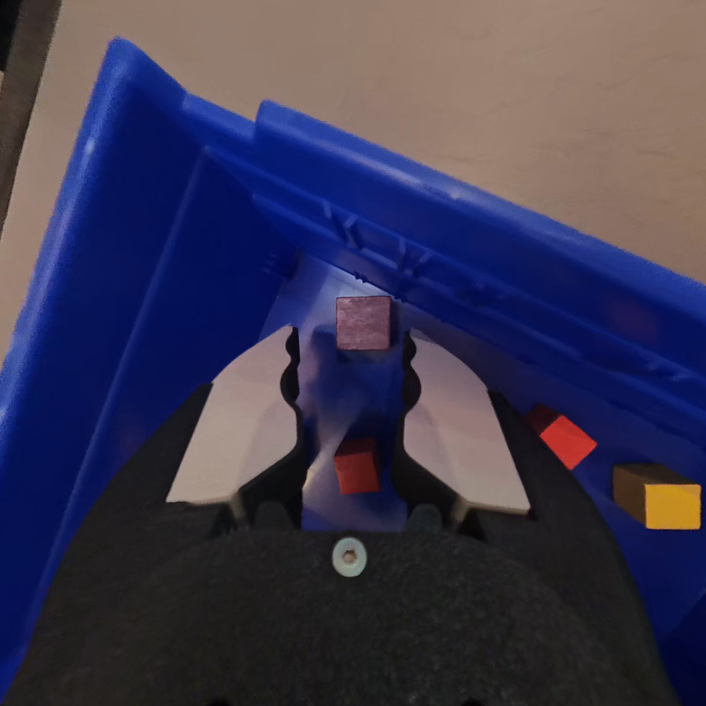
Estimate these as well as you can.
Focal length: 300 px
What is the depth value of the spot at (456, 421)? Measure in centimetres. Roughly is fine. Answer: The camera is 8 cm from the spot at (456, 421).
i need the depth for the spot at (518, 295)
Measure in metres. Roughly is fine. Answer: It's about 0.08 m away.
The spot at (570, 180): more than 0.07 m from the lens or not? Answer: Yes
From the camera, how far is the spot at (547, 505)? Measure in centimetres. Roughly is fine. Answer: Roughly 6 cm from the viewpoint.
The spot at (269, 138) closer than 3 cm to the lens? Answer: No
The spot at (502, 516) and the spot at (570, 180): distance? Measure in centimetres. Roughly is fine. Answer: Roughly 16 cm in a straight line.
